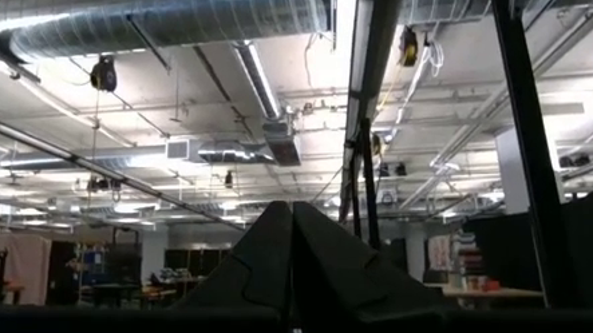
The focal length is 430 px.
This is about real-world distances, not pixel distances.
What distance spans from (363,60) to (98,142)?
12.195 ft

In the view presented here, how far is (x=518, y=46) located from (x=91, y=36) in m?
2.49

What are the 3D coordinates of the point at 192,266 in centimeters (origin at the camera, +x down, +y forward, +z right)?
(119.9, 513.6, -125.5)

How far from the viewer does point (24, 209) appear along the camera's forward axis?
192.63 inches

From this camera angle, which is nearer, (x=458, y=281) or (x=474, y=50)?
(x=474, y=50)

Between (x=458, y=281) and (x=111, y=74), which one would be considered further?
(x=458, y=281)

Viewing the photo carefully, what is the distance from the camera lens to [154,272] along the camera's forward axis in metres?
5.24

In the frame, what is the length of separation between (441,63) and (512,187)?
1.58m

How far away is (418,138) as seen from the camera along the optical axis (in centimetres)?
507.8

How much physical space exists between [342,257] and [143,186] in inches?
213.42

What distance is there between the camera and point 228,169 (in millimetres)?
5448

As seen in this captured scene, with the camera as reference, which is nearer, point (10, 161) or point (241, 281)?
point (241, 281)

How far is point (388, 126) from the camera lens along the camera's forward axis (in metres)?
4.75

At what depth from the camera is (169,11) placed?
236.7 cm

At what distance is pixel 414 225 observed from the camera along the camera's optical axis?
555.3 centimetres

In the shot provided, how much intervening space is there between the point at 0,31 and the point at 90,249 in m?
3.21

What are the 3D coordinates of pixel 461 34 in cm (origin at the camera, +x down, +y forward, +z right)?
(-103.5, 346.6, 127.4)

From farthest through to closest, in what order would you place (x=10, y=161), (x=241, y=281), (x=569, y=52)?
1. (x=10, y=161)
2. (x=569, y=52)
3. (x=241, y=281)

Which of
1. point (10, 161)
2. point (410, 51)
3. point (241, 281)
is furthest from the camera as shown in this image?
point (10, 161)

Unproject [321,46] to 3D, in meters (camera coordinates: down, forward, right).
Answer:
(-0.955, 3.436, 0.194)

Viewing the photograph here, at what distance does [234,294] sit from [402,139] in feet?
16.99

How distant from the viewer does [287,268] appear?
2.88 inches

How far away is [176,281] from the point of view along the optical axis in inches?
200.39
